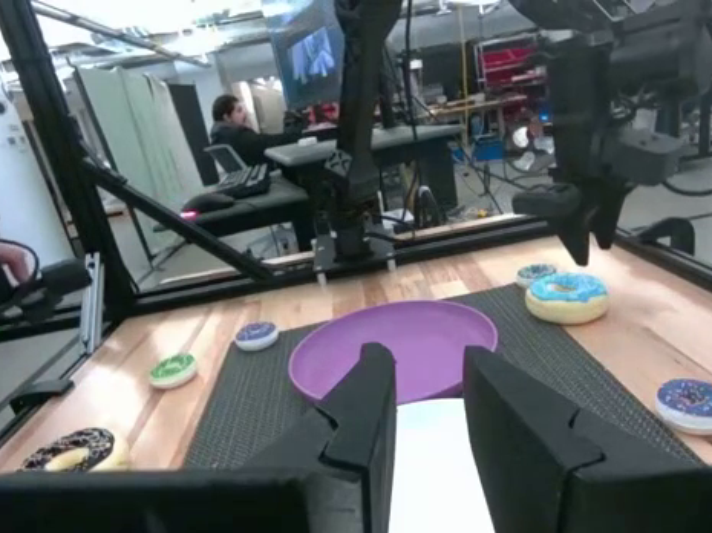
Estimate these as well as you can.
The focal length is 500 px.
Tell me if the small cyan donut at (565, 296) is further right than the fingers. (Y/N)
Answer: Y
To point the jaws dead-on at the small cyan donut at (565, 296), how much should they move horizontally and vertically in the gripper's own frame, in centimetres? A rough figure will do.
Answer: right by 18 cm / down by 13 cm
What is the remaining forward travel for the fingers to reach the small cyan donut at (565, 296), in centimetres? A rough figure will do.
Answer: 38 cm
